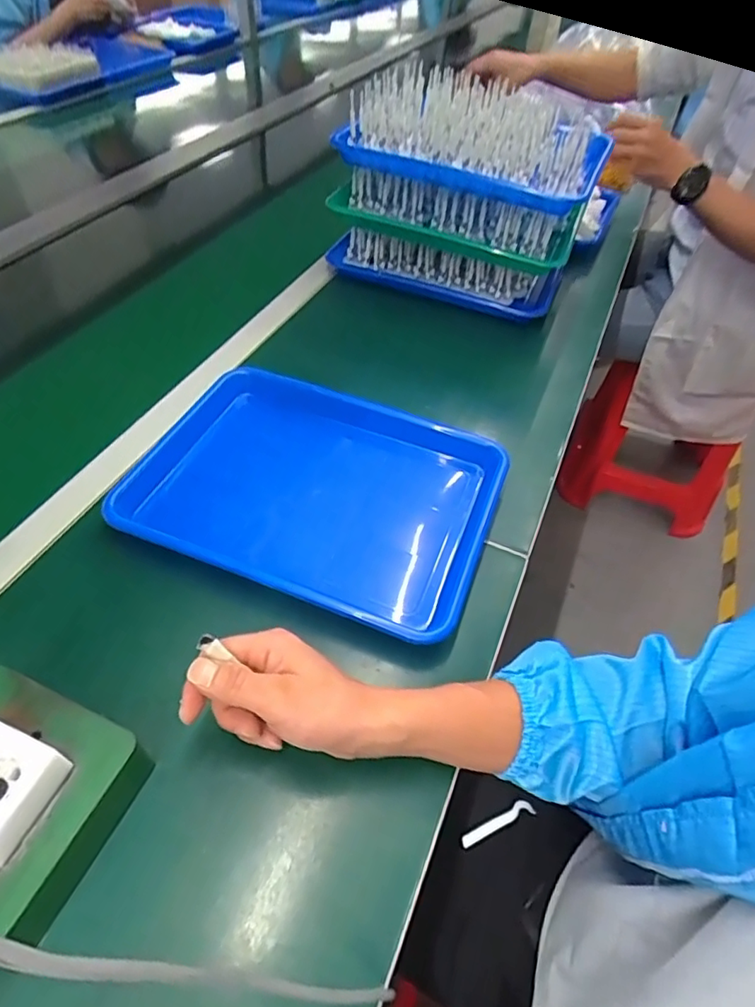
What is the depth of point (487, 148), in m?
0.673
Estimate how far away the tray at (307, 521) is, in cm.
55.2
